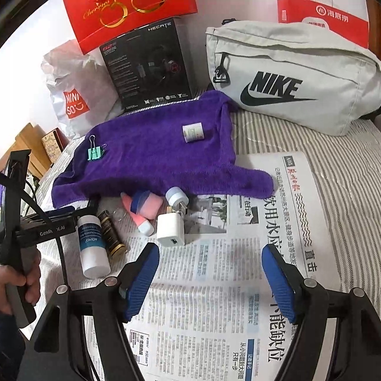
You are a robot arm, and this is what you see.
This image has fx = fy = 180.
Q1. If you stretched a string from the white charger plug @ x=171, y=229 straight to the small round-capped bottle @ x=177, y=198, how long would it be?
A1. 43mm.

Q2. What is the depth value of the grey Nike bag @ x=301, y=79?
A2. 212mm.

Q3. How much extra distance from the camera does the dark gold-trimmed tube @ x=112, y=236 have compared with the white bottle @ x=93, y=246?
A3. 29mm.

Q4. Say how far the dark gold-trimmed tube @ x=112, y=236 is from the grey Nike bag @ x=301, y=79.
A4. 368mm.

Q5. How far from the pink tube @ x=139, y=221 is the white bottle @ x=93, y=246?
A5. 67mm.

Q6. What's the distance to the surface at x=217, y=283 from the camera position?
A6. 153mm.

